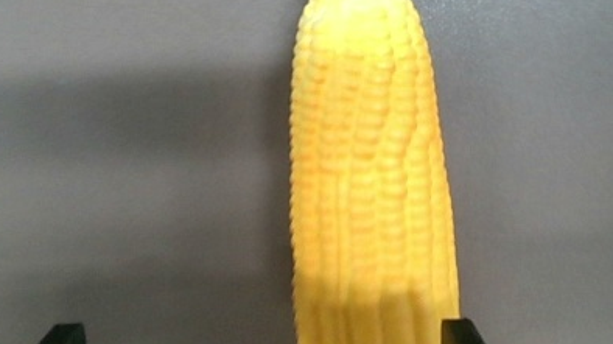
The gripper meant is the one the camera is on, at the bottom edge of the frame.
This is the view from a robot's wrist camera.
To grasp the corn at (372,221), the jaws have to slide right.
